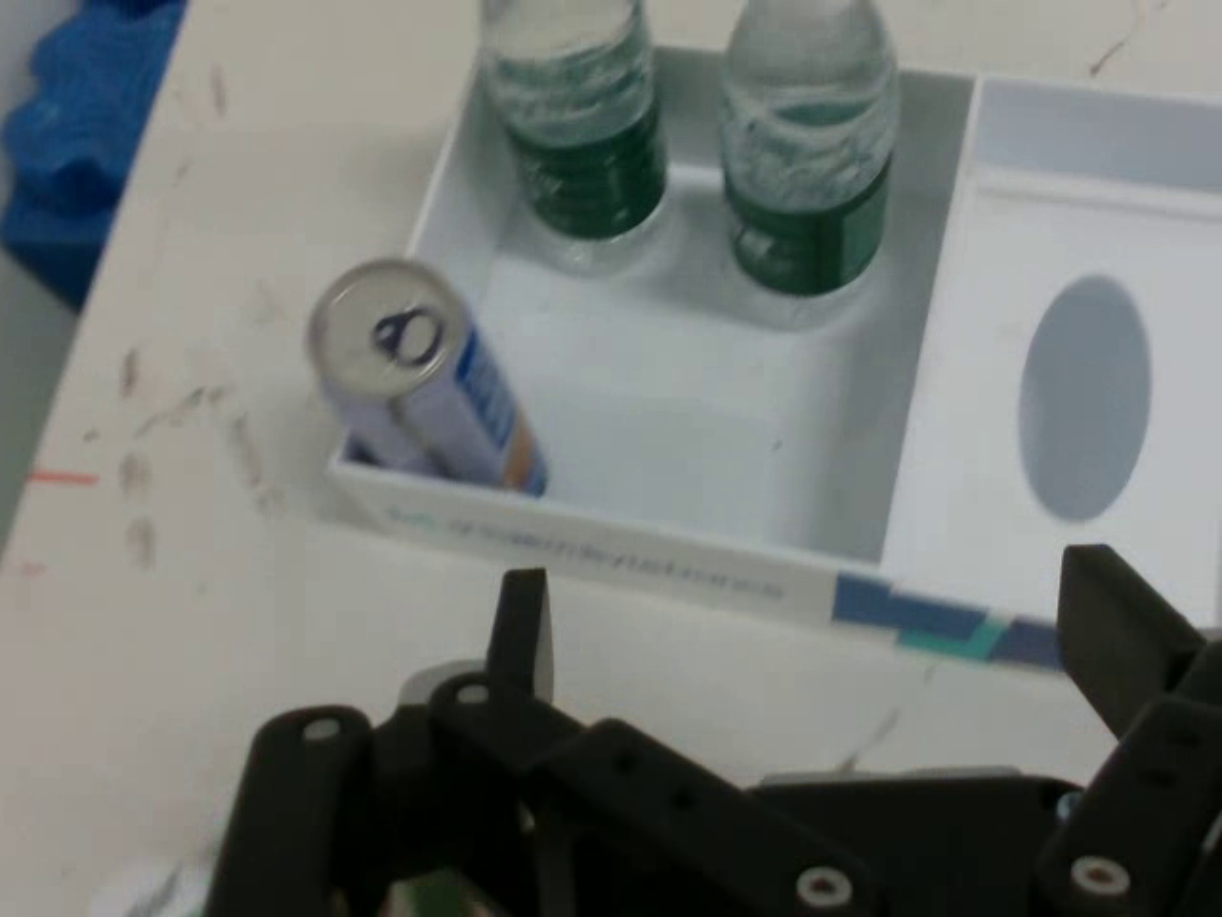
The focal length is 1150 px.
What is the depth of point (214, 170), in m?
0.565
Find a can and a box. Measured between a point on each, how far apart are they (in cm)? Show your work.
Can: pixel (421, 394), depth ≈ 35.2 cm
Box: pixel (871, 480), depth ≈ 45.5 cm
Gap in the image plane ≈ 16.3 cm
Depth gap = 45.5 - 35.2 = 10.3 cm
Distance = sqrt(gap in the image plane^2 + depth gap^2) = sqrt(16.3^2 + 10.3^2) = 19.3 cm
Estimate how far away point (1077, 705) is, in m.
0.419
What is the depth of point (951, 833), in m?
0.108
